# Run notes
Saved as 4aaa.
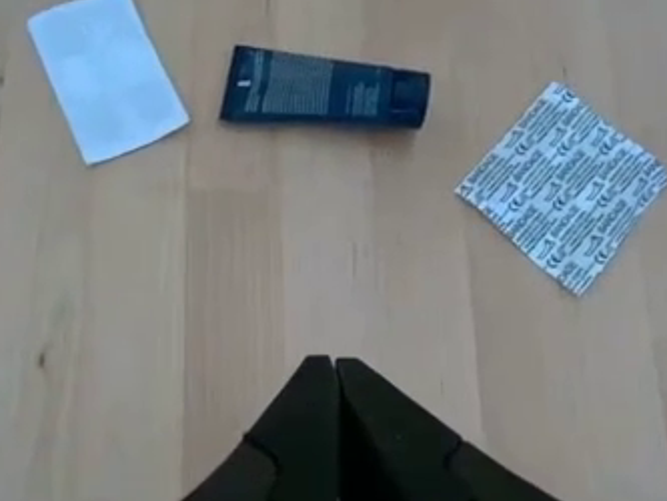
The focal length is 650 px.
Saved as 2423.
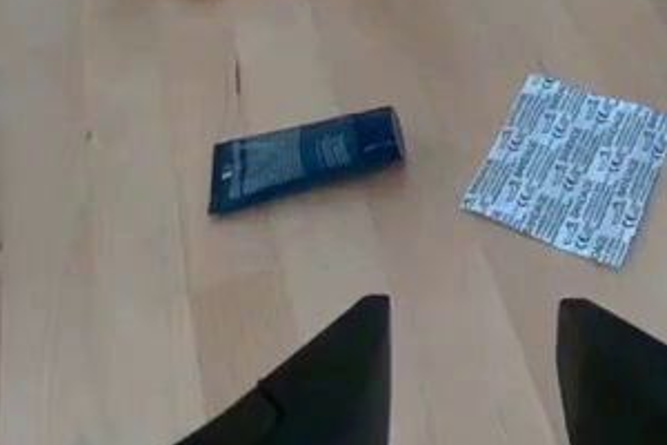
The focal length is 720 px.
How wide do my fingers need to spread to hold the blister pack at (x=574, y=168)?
0.080 metres, roughly.

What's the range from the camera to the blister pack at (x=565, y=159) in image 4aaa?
Around 0.345 metres.

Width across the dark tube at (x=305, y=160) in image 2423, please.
I'd say 0.034 metres.

